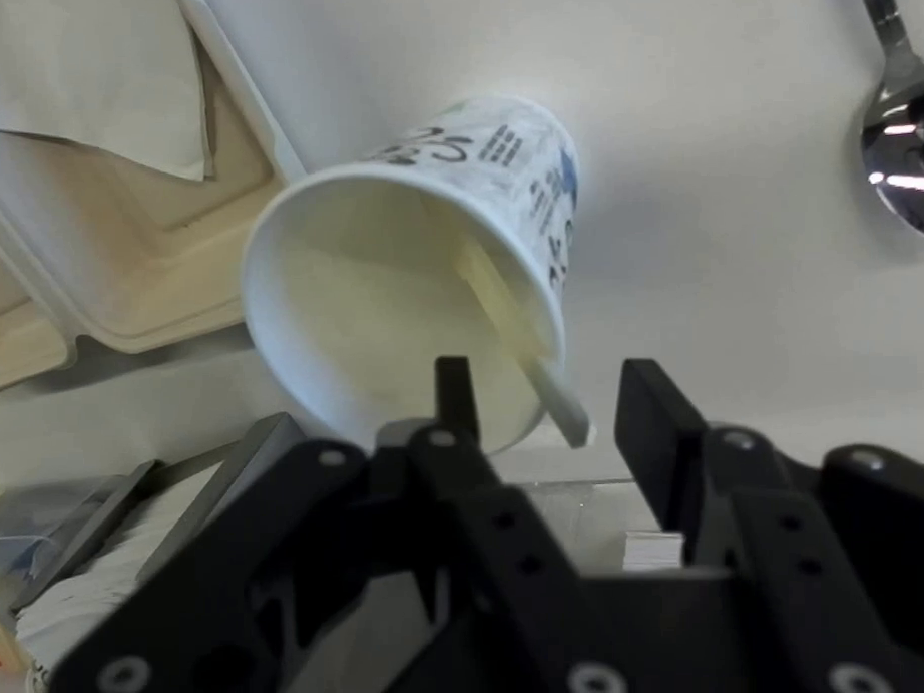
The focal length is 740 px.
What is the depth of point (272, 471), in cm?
11.6
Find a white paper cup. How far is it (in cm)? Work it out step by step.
Location: (504, 162)
Opposite edges: (243, 289), (566, 272)
Apparent span = √((566 − 243)² + (289 − 272)²) = 323 px
Real span ≈ 8.6 cm
Distance = focal length × real span ÷ apparent span = 740 × 8.6 ÷ 323 = 19.7 cm
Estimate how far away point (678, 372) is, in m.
0.30
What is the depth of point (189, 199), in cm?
33.0
